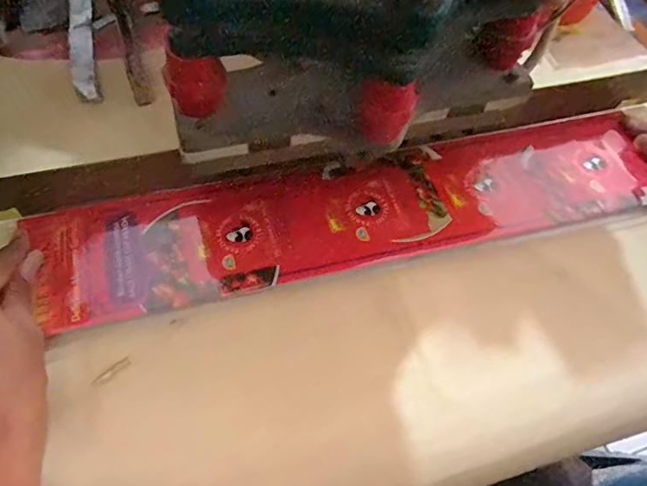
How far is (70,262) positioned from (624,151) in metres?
0.483

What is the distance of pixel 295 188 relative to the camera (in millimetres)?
400

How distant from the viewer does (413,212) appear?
1.329 ft

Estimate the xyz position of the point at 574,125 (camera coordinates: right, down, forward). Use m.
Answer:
(0.226, -0.106, 0.458)

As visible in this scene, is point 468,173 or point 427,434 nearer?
point 427,434

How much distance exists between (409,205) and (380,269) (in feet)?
0.209

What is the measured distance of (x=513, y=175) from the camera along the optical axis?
433 mm

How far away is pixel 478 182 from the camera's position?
16.82 inches

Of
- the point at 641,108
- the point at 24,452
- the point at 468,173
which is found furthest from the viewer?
the point at 641,108

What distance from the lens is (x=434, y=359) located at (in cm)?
35.2

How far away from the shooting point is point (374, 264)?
381 mm

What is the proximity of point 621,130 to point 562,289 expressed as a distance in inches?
7.09

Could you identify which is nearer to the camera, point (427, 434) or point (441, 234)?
point (427, 434)

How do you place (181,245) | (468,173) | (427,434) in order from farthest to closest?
(468,173), (181,245), (427,434)

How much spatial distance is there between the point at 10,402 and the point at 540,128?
461 millimetres

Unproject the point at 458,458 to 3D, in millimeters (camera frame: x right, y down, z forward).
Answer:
(88, 141, 326)

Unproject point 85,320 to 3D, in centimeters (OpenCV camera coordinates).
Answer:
(-16.8, 5.4, 33.2)

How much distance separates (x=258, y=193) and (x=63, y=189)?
0.494 ft

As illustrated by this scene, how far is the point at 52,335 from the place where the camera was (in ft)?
1.058

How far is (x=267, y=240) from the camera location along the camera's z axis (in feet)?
1.243

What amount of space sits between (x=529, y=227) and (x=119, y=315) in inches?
12.81

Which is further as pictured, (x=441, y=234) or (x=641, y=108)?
(x=641, y=108)

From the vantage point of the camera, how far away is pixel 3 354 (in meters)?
0.276
